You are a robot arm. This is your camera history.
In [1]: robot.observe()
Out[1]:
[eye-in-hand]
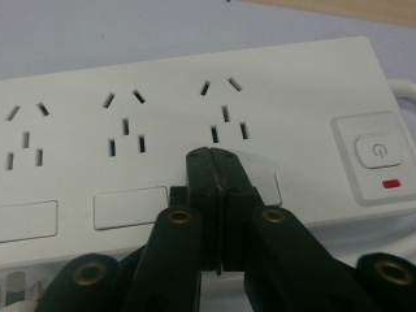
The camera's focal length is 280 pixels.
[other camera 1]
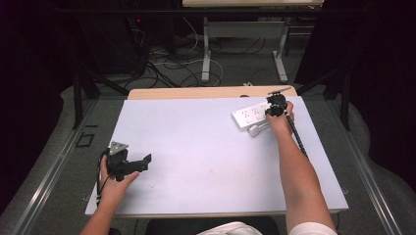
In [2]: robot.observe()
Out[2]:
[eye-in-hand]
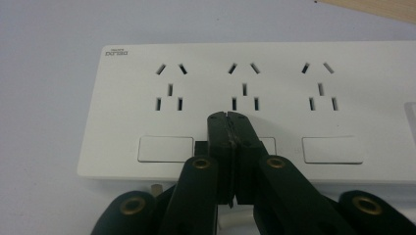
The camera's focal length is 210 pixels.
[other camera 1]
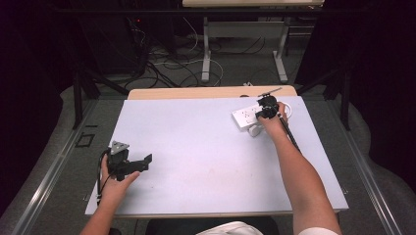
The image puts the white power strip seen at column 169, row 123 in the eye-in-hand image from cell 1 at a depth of 12.3 centimetres.
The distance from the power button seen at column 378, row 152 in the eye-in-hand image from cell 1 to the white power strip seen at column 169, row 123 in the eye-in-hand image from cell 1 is 8.7 centimetres.
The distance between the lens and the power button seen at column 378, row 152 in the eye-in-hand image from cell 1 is 12.0 centimetres.
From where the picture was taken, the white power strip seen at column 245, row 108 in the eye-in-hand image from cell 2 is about 12.2 centimetres away.
